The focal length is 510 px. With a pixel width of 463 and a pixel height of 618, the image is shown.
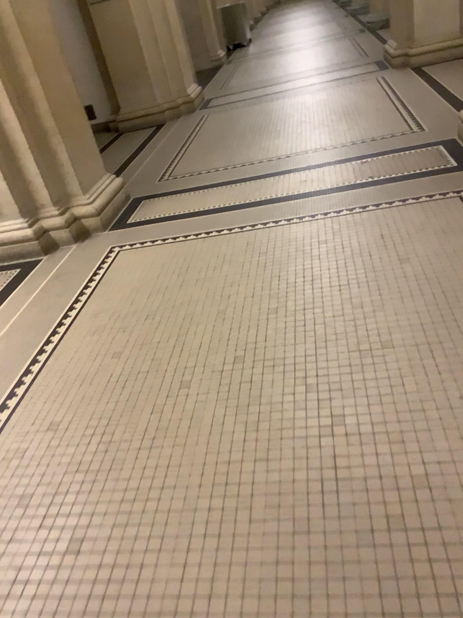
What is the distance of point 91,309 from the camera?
2.88 meters

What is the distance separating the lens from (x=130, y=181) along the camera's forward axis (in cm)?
488

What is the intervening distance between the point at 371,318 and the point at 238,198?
1.99 m

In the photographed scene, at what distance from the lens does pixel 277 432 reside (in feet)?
5.84

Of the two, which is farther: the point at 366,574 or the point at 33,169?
the point at 33,169

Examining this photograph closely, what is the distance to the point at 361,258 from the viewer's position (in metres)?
2.70

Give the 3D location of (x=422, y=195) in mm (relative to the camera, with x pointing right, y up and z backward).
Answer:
(1208, 672, -3195)

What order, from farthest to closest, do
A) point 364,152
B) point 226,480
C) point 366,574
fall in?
point 364,152
point 226,480
point 366,574

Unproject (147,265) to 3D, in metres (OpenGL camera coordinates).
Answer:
(-0.53, 0.23, -3.23)

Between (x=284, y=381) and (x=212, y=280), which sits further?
(x=212, y=280)

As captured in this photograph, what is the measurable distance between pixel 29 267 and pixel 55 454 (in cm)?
209

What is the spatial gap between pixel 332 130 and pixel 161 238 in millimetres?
2353

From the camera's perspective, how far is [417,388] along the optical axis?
1.80 m

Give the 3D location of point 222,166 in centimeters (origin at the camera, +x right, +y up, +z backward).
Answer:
(-8, 126, -471)

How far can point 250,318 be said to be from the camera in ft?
7.99

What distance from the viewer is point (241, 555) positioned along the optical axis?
4.66ft

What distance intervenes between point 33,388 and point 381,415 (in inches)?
61.2

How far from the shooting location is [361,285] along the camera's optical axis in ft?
8.11

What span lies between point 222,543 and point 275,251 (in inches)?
73.3

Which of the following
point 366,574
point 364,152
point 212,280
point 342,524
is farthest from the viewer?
point 364,152

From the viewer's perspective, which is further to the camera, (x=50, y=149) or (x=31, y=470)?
(x=50, y=149)

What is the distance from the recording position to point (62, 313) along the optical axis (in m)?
2.92

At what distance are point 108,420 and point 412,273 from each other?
1556mm
